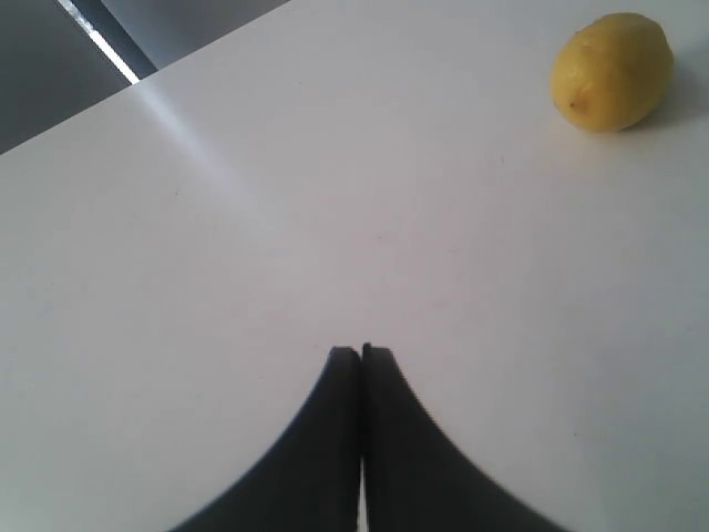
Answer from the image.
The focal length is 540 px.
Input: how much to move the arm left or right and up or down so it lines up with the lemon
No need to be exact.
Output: Right: 0.12 metres; up: 0.05 metres.
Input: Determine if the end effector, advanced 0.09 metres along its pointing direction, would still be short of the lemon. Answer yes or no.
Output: Yes.
